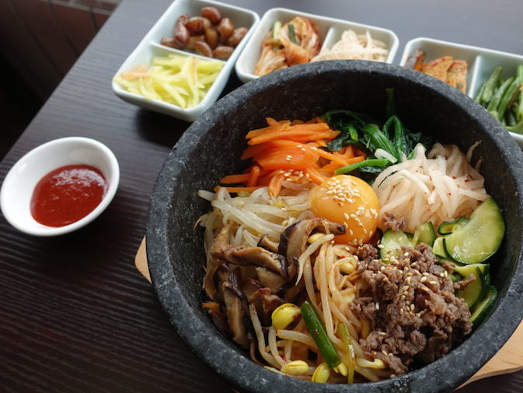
What would you say the width of the shredded white radish seen at (430,187) is? (in inches) A rough figure will do.

2 inches

Please report the distance between the lens and the white ceramic bowl seen at (325,36). (in inches) A rough figure will do.

21 inches

The ground beef seen at (410,309): how wide? (in inches) A rough figure will do.

2 inches

